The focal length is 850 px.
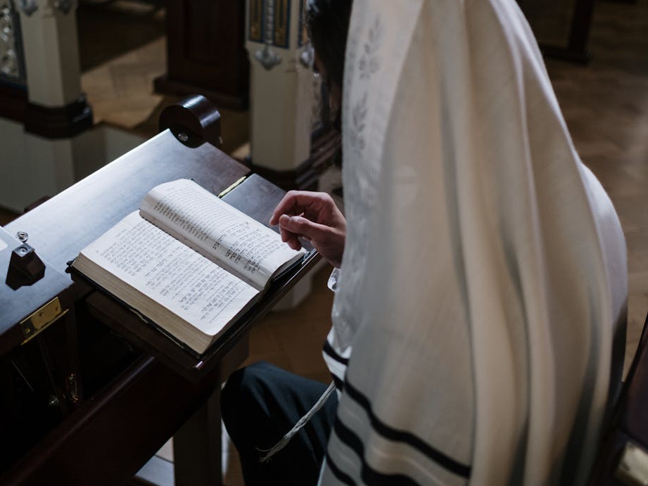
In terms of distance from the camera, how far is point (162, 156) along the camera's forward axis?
1.91 m

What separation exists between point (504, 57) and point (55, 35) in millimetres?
3038

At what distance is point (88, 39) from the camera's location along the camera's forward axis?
4784mm

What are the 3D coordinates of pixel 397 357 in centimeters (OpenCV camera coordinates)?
(8, 13, 98)

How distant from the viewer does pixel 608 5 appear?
6.33m

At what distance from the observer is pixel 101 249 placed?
152 cm

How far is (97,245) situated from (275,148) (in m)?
1.75

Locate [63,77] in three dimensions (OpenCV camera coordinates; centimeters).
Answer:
(-112, -72, 362)

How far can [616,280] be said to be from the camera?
1169 millimetres

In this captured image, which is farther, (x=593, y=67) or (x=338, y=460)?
(x=593, y=67)

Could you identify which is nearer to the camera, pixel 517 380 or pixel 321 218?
pixel 517 380

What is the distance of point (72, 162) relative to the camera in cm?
381

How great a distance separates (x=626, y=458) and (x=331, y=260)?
783 mm

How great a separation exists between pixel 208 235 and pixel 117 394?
378 millimetres

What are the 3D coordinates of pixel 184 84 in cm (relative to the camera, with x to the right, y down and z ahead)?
(-67, -76, 405)

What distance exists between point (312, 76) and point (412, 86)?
2330 mm

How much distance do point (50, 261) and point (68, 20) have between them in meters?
2.35

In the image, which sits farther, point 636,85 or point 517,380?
point 636,85

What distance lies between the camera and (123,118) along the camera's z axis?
152 inches

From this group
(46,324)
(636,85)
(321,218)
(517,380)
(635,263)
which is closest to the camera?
(517,380)

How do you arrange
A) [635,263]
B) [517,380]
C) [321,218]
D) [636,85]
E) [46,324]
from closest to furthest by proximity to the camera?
[517,380] < [46,324] < [321,218] < [635,263] < [636,85]

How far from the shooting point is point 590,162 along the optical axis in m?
4.18

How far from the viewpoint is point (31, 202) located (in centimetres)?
397
